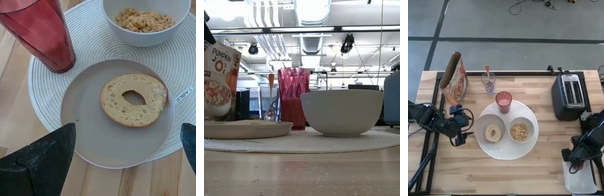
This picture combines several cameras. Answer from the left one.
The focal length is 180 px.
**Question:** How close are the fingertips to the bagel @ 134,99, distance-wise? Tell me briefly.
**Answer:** Roughly 0.198 meters.

